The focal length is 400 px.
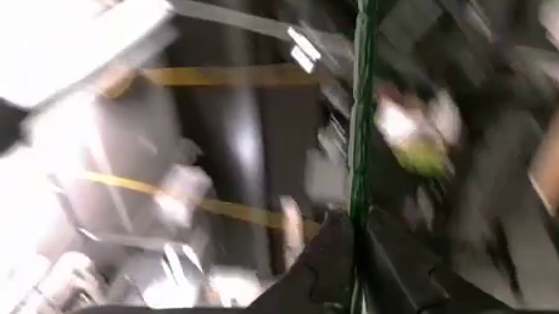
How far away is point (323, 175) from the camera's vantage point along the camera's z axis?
11.617ft

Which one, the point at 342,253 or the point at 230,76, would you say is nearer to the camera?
the point at 342,253

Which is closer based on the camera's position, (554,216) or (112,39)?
(554,216)

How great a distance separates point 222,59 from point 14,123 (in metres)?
2.237

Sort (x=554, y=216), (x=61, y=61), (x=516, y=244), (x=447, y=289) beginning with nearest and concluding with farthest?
1. (x=447, y=289)
2. (x=554, y=216)
3. (x=61, y=61)
4. (x=516, y=244)

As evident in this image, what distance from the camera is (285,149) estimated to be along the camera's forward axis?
373.7cm

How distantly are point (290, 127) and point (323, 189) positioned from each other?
64.1 cm

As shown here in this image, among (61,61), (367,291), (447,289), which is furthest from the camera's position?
(61,61)

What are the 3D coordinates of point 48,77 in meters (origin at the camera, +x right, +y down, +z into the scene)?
(-0.762, -0.265, 1.389)

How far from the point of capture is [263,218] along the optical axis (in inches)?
167.91

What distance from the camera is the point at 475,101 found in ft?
6.674

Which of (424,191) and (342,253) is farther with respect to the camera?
(424,191)

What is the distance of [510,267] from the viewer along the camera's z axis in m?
2.662

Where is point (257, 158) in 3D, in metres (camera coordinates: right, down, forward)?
(-0.198, 0.017, 3.864)

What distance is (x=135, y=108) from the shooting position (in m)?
3.161

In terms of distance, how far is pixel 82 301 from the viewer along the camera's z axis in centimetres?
275.1

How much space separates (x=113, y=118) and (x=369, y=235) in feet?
10.186

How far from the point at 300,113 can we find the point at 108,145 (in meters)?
1.531

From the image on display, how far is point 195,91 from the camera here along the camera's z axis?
11.768 feet

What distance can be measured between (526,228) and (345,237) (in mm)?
2966

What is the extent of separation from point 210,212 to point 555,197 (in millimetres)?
3690

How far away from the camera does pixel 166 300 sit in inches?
144.45

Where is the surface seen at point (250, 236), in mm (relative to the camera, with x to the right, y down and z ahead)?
(-309, 886, 4450)
